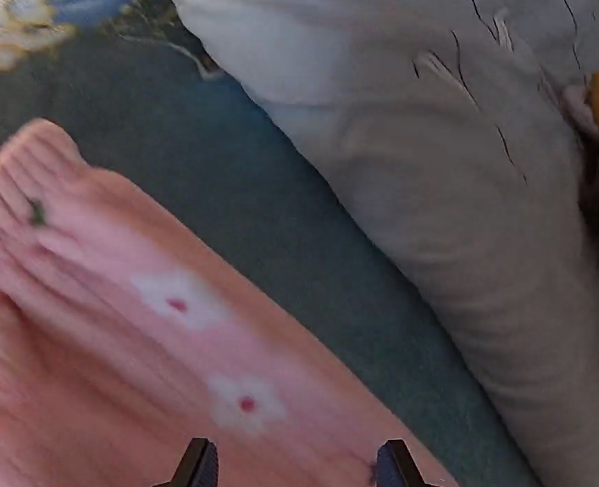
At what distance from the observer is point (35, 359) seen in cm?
13.5

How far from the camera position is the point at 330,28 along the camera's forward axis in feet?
0.769

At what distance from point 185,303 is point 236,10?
0.597 feet

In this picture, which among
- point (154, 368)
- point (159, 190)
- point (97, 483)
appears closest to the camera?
point (97, 483)

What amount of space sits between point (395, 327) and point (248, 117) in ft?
0.518

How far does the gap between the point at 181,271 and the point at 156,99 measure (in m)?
0.138

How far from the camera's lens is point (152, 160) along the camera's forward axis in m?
0.226

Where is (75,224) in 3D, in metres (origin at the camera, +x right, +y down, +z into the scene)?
(-0.085, -0.011, 0.148)

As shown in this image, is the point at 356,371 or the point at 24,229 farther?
the point at 356,371

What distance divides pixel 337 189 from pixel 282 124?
5.2 cm

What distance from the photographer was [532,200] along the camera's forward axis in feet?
0.963

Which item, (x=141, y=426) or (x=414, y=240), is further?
(x=414, y=240)

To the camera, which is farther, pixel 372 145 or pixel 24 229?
pixel 372 145

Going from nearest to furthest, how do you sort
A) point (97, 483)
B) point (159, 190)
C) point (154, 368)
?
1. point (97, 483)
2. point (154, 368)
3. point (159, 190)

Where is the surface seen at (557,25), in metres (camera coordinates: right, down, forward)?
(0.358, -0.332, 0.473)

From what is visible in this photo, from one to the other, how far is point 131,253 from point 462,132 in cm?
22.1

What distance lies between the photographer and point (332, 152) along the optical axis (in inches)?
9.49

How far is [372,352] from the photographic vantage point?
236mm

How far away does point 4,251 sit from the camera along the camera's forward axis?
0.139m

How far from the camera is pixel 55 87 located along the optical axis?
21.7 cm

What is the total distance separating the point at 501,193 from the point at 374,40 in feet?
0.427

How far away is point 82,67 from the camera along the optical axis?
0.753 ft

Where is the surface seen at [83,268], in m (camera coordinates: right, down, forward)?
(-0.082, 0.007, 0.149)
